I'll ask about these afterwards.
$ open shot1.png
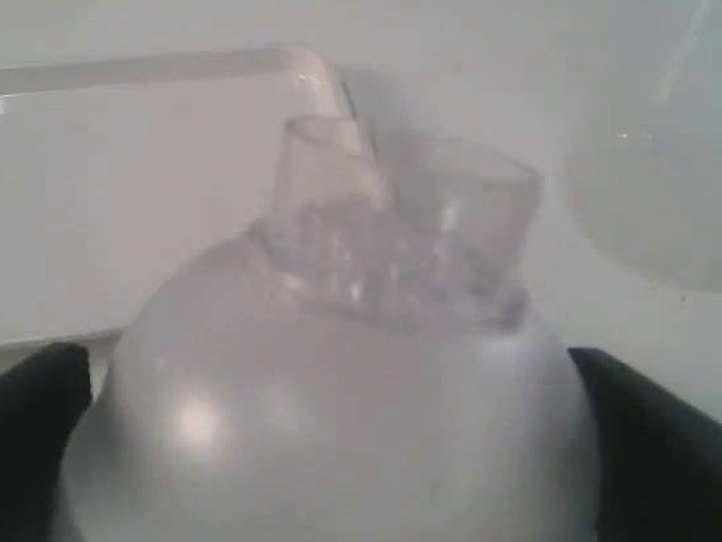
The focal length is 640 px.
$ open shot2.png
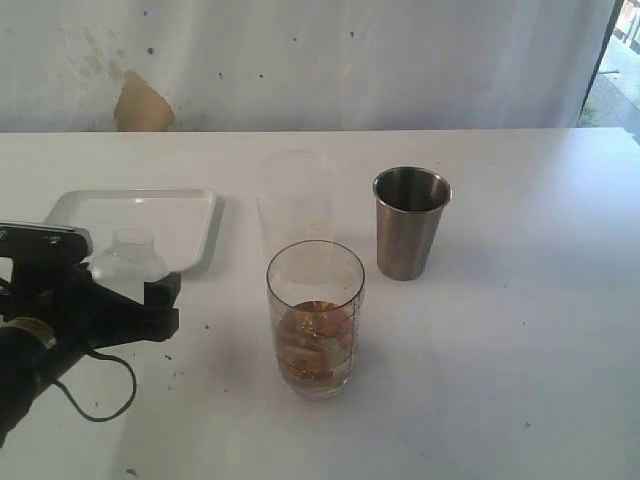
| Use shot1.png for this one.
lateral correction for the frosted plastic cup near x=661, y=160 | right |
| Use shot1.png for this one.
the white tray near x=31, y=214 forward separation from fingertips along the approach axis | 15 cm |
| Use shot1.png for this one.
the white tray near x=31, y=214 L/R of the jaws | left |
